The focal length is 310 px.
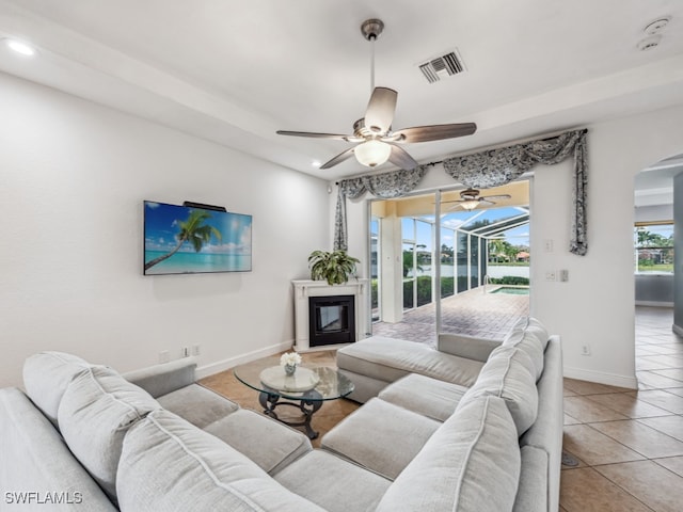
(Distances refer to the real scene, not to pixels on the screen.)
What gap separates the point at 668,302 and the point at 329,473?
9906mm

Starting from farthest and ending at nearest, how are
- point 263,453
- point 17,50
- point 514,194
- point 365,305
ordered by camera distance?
1. point 365,305
2. point 514,194
3. point 17,50
4. point 263,453

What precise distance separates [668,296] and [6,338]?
37.3 ft

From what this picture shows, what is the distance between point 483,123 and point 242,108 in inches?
98.4

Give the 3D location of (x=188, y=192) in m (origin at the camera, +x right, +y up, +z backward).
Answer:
(-1.65, 0.68, -3.39)

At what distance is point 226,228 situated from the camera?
11.9 feet

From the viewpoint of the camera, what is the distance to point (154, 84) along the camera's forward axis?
2.57 metres

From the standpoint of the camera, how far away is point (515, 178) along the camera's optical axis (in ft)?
12.0

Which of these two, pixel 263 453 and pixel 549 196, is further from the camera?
pixel 549 196

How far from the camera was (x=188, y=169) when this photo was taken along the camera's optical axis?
3.39 m

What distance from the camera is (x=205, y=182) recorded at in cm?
355

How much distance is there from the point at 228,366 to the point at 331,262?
1844 mm

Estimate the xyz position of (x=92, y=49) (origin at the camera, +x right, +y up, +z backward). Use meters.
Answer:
(-1.78, 1.48, -2.25)

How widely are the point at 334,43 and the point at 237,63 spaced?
0.81m

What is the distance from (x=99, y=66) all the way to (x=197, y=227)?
4.99 ft

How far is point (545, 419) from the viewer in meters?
1.16

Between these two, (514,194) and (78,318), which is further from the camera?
(514,194)

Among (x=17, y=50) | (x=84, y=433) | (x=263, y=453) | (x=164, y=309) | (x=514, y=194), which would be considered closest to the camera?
(x=84, y=433)

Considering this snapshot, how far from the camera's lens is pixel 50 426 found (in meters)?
1.10

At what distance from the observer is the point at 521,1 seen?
75.2 inches

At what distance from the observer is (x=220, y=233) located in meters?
3.57

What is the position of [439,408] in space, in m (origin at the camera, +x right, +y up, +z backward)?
(0.57, -0.89, -1.85)

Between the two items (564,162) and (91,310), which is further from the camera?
(564,162)
